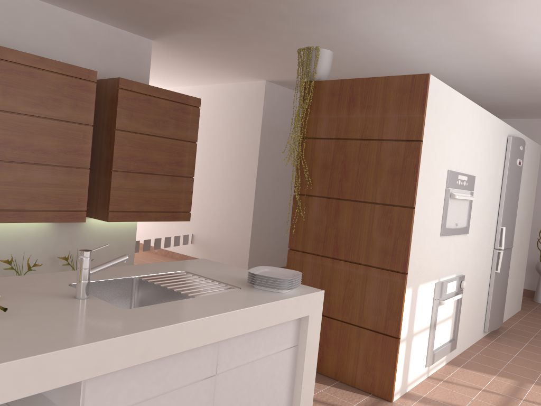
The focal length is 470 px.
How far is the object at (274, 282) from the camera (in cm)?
213.0
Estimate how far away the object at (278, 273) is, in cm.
212.9
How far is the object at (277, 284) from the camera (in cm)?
213.1
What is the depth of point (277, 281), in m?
2.120
